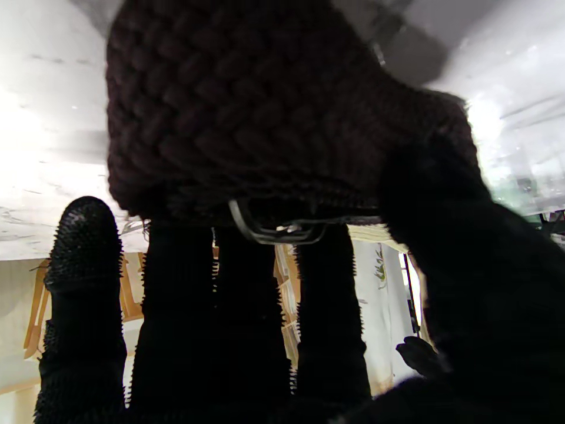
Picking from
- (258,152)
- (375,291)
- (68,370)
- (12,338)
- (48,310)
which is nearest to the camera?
(258,152)

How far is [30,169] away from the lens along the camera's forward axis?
0.369 feet

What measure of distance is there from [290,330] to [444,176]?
38.30 inches

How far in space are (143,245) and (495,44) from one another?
0.397m

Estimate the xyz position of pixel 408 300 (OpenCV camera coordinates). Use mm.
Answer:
(791, 565, 2159)

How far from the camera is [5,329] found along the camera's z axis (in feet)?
1.393

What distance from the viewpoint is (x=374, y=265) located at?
1.323 meters

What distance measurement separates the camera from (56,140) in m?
0.094

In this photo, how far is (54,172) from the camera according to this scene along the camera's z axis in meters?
0.119

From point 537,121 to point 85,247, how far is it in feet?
0.608

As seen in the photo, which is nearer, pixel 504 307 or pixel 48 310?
pixel 504 307

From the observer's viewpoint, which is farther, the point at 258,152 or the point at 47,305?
the point at 47,305

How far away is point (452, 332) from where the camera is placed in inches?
2.36

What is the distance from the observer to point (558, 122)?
159 mm

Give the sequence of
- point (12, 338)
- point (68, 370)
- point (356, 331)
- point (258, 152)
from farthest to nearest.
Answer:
point (12, 338) > point (356, 331) > point (68, 370) > point (258, 152)

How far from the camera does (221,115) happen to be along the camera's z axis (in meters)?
0.051

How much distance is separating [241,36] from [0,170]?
0.378 feet

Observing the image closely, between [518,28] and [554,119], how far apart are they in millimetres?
95

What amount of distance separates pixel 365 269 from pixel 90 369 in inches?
51.22

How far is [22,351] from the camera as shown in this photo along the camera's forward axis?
435 mm

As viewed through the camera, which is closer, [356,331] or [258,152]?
[258,152]

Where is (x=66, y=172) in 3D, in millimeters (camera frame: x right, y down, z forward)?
(-88, -16, 121)

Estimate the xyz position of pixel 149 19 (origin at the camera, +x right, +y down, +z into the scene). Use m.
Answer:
(-0.022, -0.032, 0.051)
